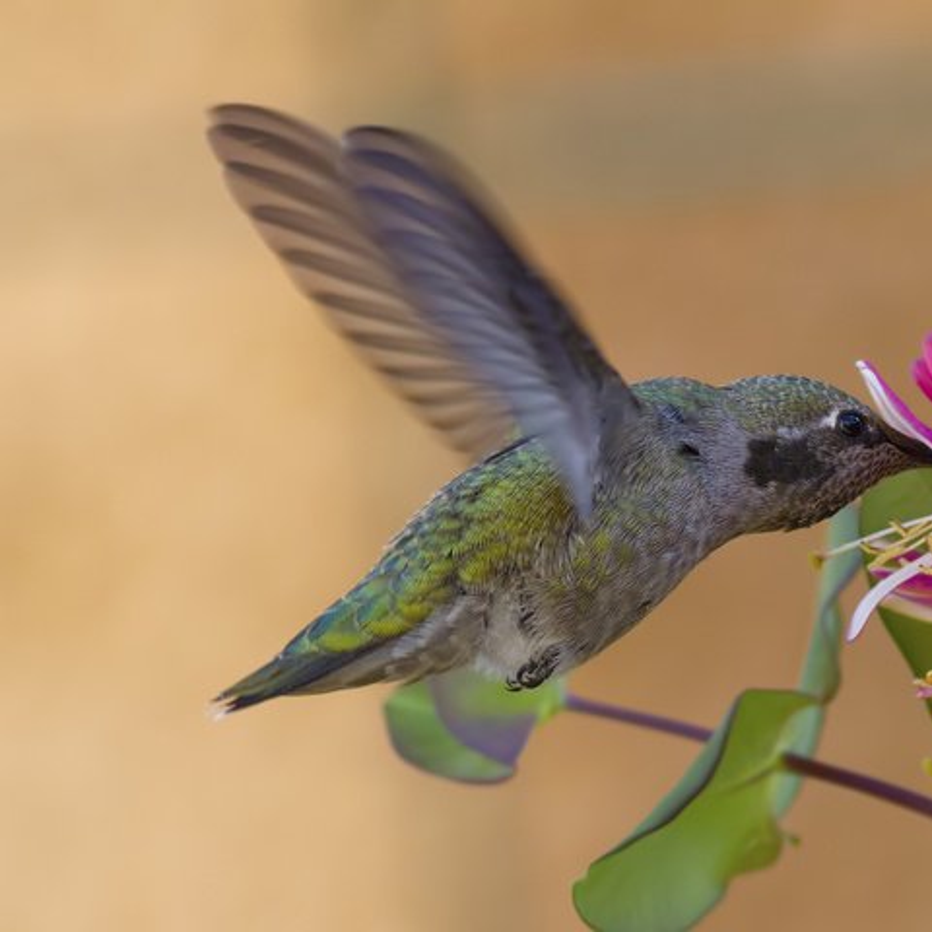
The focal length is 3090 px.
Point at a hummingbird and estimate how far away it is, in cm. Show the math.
Location: (523, 426)
Edge pixels: (208, 134), (680, 577)
Size in pixels = √((680 − 208)² + (577 − 134)²) = 647 px
Real size ≈ 8.8 cm
Distance from the camera = focal length × real size ÷ size in pixels = 3090 × 8.8 ÷ 647 = 42.0 cm
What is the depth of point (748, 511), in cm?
42.5
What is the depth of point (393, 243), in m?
0.376
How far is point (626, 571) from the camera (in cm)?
42.1
